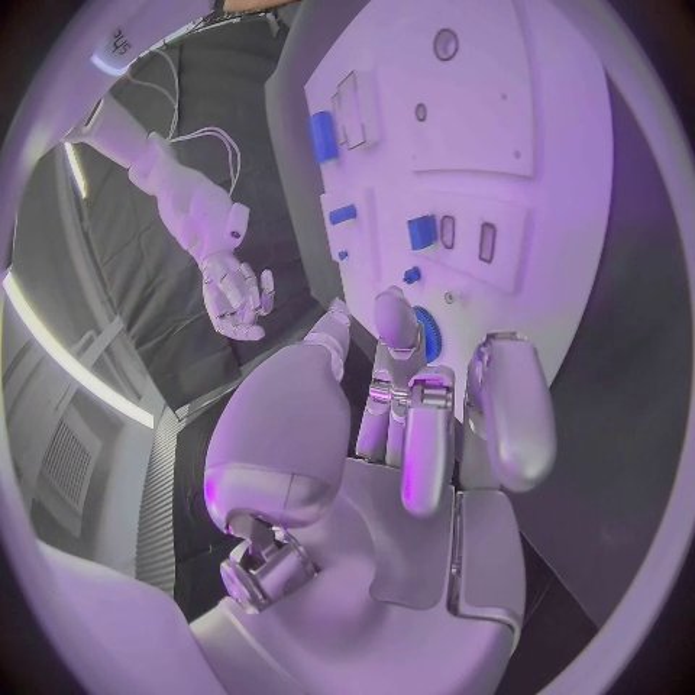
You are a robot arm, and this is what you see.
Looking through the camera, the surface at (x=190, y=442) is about 98.1 centimetres away.
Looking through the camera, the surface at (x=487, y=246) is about 11.7 centimetres away.
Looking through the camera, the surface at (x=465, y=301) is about 16.7 centimetres away.
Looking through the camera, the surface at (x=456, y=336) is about 19.4 centimetres away.
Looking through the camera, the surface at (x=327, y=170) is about 28.8 centimetres away.
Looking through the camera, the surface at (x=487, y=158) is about 8.7 centimetres away.
